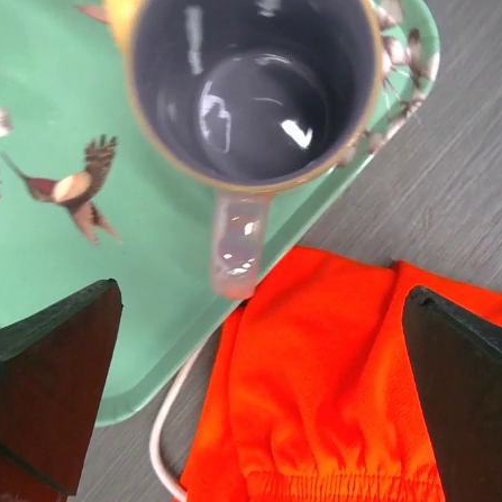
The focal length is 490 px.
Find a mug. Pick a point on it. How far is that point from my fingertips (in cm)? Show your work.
Where the fingertips would meet: pixel (259, 297), depth ≈ 14.9 cm
Mug: pixel (249, 36), depth ≈ 23.2 cm
Forward = object depth − fingertip depth = 23.2 − 14.9 = 8.3 cm
Right of the fingertips ≈ -0.6 cm
Down from the fingertips ≈ -11.5 cm
Straight-line distance = √(forward² + right² + down²) = √(8.3² + (-0.6)² + (-11.5)²) = 14.2 cm
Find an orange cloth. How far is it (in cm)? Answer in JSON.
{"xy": [312, 431], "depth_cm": 23.2}
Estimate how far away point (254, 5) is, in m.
0.198
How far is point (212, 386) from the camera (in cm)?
27.2
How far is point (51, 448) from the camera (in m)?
0.103
